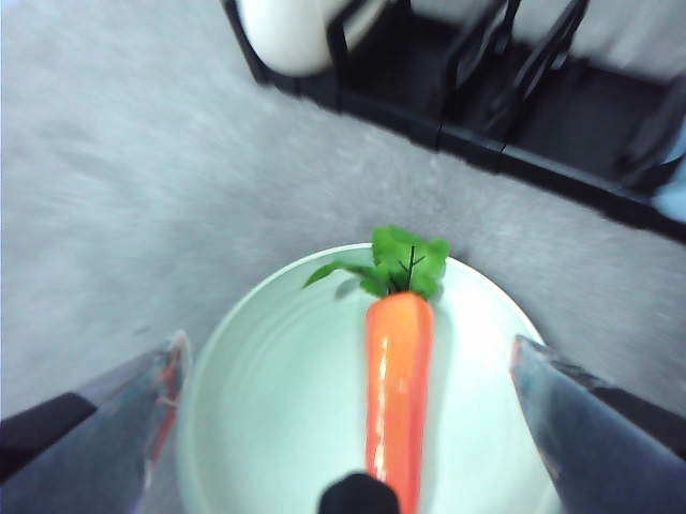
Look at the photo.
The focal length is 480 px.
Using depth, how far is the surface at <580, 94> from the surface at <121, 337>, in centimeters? That's roughly 35.2 cm.
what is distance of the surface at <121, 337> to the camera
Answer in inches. 12.6 in, roughly.
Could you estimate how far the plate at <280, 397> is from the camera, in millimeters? 281 mm.
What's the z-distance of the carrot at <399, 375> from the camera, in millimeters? The carrot at <399, 375> sits about 240 mm away.
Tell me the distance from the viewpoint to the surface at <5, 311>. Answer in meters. Looks like 0.349 m.
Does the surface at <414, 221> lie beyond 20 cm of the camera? yes
